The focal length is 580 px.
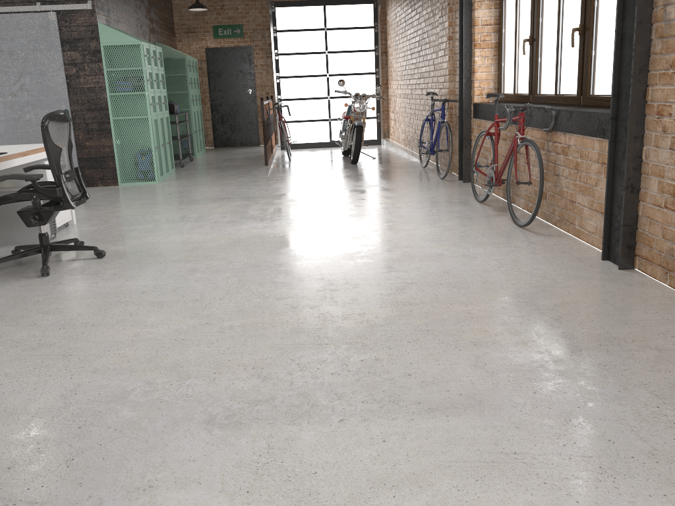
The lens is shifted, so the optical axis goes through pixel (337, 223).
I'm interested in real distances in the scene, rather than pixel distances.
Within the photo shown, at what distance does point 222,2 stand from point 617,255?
34.8 ft

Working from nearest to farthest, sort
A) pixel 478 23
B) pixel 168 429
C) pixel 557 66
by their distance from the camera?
1. pixel 168 429
2. pixel 557 66
3. pixel 478 23

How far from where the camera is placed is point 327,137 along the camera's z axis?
42.3ft

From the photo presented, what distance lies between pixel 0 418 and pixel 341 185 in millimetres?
5177

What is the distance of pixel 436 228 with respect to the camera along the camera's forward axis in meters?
4.72

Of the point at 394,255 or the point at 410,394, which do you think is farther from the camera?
the point at 394,255

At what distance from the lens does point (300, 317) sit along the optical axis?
301 centimetres

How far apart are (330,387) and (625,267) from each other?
2.18 meters

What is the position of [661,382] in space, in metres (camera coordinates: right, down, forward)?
(1.23, 0.60, 2.22)

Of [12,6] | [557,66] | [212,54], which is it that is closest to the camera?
[557,66]

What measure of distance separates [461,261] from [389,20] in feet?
30.3

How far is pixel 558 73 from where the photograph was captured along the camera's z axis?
4990 mm

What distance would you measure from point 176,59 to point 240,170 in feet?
10.1

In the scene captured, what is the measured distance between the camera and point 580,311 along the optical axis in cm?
292

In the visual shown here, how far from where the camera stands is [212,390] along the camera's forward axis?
2310 mm

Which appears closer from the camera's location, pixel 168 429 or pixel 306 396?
pixel 168 429

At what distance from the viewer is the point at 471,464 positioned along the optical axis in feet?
5.87

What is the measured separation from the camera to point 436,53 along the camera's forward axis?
8.11 metres

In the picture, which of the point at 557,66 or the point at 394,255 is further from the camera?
the point at 557,66

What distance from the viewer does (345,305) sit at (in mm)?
3151

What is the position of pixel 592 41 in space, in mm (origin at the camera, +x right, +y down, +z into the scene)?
(1920, -1365, 4388)

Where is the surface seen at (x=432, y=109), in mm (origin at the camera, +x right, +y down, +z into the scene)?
(1134, -1355, 6951)

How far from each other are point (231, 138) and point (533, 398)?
1128 cm
